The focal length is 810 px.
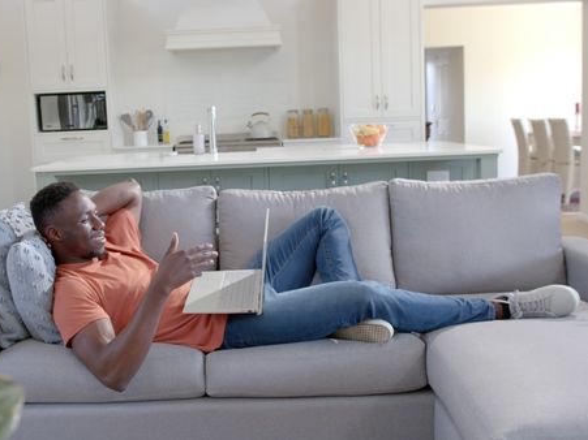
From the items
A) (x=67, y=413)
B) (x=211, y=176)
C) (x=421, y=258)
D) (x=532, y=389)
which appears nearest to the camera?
(x=532, y=389)

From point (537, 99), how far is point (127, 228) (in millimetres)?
8433

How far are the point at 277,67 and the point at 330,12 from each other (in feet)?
2.22

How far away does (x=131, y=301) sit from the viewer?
2.37 metres

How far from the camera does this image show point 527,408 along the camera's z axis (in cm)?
181

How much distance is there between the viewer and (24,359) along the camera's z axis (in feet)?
7.57

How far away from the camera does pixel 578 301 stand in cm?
255

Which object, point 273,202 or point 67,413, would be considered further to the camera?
point 273,202

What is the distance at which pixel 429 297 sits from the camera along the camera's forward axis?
2515 millimetres

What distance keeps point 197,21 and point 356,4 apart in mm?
1370

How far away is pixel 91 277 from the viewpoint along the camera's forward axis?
7.73 ft

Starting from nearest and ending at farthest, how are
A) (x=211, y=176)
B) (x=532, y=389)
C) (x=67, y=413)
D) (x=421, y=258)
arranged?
(x=532, y=389) → (x=67, y=413) → (x=421, y=258) → (x=211, y=176)

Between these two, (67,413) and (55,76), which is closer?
(67,413)

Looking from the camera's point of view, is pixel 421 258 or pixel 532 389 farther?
pixel 421 258

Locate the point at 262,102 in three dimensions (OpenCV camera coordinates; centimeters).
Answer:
(-29, -107, 735)

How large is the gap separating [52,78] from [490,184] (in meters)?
4.68

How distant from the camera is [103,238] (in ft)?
8.15

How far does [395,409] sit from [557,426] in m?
0.67

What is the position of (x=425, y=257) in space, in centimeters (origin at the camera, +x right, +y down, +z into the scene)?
(47, 13, 294)

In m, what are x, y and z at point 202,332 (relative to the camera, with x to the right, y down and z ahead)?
(-0.27, 0.34, 2.40)

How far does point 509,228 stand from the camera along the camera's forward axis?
2.97 metres

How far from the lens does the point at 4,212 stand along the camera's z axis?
2.61 metres

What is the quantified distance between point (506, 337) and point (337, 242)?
689 millimetres
